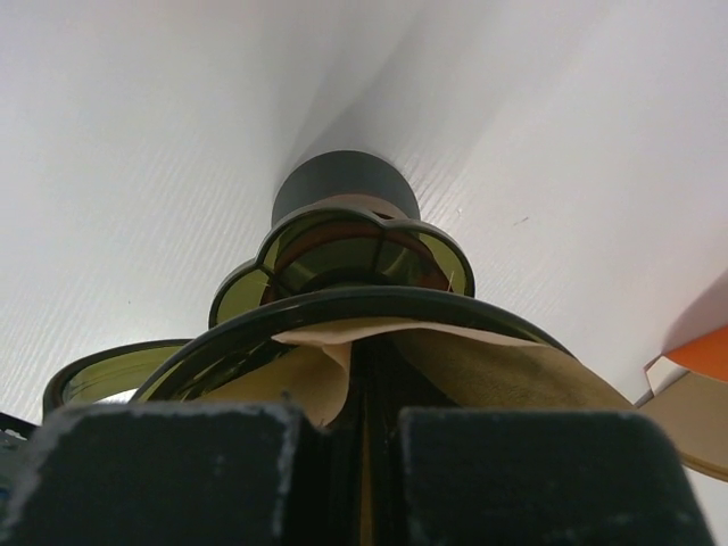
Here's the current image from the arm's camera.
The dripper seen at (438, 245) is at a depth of 5.7 inches.
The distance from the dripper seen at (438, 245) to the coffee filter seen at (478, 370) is 2.4 inches.
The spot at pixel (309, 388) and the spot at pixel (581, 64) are 10.2 inches apart.
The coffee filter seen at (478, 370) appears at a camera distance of 3.6 inches.
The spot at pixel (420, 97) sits 10.0 inches from the camera.
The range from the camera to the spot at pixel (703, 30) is 9.9 inches.
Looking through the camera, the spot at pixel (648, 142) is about 10.8 inches away.
